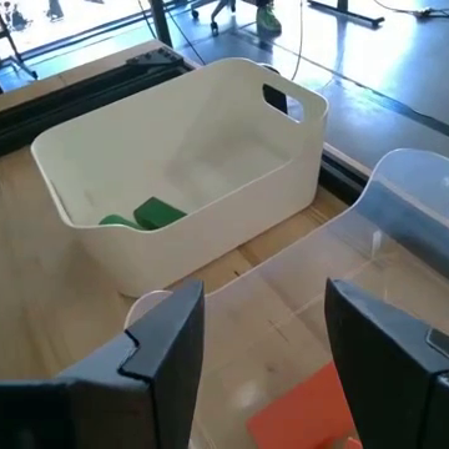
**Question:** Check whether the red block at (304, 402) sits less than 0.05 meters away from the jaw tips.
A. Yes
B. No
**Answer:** B

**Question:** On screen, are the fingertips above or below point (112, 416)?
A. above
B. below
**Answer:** A

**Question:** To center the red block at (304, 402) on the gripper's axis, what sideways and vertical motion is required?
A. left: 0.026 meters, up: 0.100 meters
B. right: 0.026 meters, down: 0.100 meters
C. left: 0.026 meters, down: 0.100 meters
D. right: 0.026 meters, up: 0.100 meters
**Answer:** B

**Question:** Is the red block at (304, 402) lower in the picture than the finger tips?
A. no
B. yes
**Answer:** B

